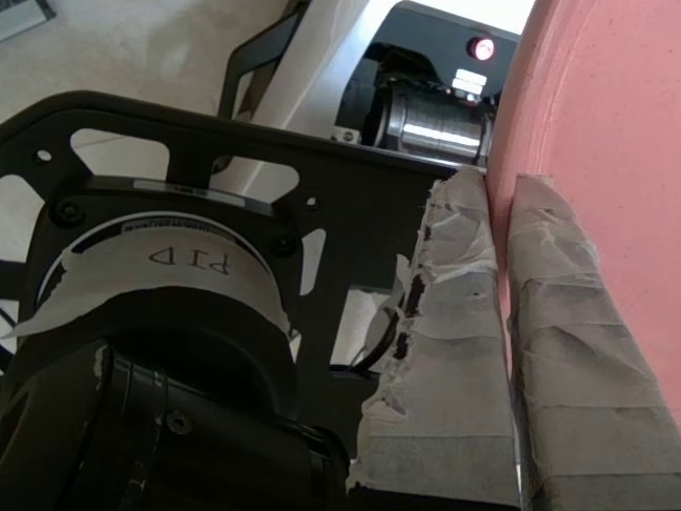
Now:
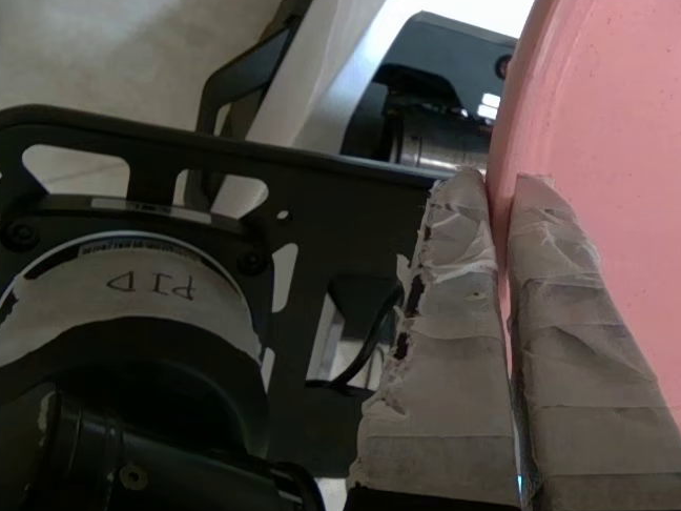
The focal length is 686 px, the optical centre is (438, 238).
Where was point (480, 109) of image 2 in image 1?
[455, 83]
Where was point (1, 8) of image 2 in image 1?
out of view
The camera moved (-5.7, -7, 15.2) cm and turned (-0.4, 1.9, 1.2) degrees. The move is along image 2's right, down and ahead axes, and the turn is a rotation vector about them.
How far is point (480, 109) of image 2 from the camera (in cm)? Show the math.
In image 1: (455, 83)
Lens distortion: small
Corrected for the turn = (455, 83) rotated by (0.4, -1.9, -1.2) degrees = (429, 78)
Disparity in x = 429 - 480 = -51 px
Pixels from centre = 429 - 438 = -9 px
Depth = (focal length * move right - pixels from centre * move ahead) / disparity = (686 * (-5.7) - (-9) * 15.2) / (-51) = (-3910.2 - (-136.8)) / (-51) = -3773.4 / (-51) = 74.0 cm
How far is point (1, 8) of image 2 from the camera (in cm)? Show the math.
In image 1: out of view, so can't triangulate
Depth ~ 75.2 cm
